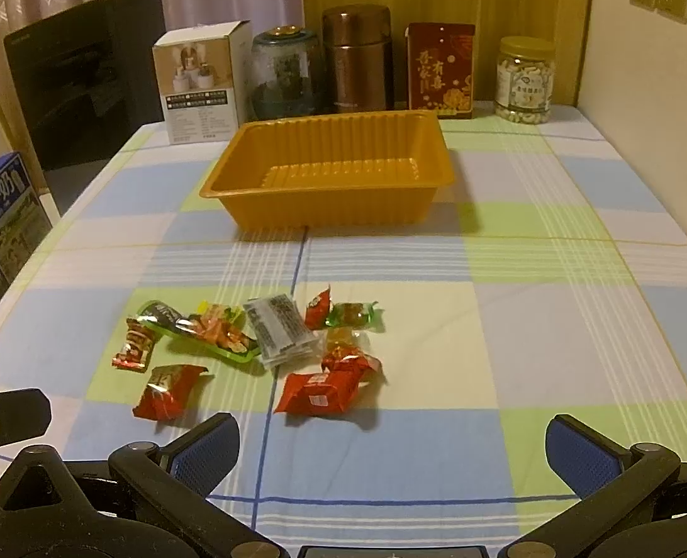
foreground pick, pixel (330, 76) vs pixel (384, 368):
pixel (384, 368)
pixel (627, 130) z distance from camera:
609 mm
pixel (446, 6) distance from viewpoint:
698 mm
